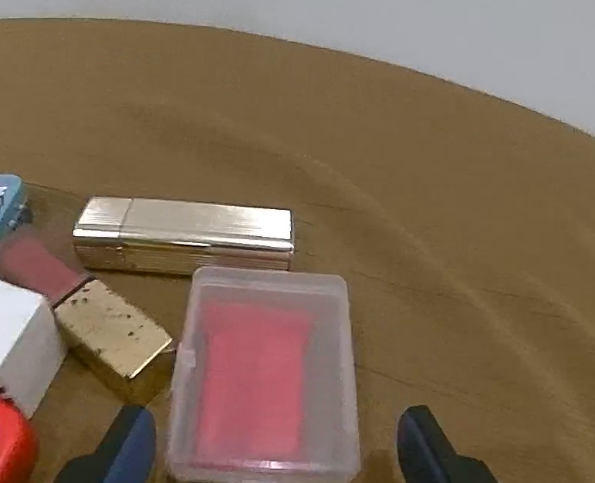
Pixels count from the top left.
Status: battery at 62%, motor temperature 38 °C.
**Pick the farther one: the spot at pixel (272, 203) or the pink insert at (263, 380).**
The spot at pixel (272, 203)

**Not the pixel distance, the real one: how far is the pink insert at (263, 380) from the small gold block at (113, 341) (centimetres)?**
4.6 centimeters

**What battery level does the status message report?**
62%

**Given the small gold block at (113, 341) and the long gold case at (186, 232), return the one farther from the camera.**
The long gold case

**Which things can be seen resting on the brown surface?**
Clear plastic case with something pink inside, long gold case, gold and dark red block-like object, white box, red object, blue object

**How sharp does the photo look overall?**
Slightly soft and grainy

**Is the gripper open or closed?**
The gripper is open, with its two fingers apart.

